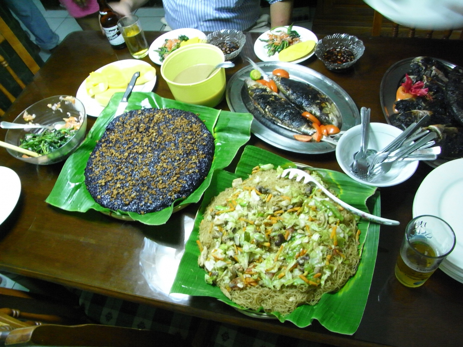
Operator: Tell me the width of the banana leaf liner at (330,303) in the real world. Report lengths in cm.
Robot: roughly 36.0 centimeters
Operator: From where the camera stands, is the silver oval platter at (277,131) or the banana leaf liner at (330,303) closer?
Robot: the banana leaf liner
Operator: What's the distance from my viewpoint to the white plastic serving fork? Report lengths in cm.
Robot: roughly 72.5 centimeters
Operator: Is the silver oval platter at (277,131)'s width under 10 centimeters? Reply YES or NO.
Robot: NO
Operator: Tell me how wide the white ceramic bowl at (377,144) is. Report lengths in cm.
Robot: roughly 18.2 centimeters
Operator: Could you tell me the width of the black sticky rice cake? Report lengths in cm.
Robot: roughly 32.2 centimeters
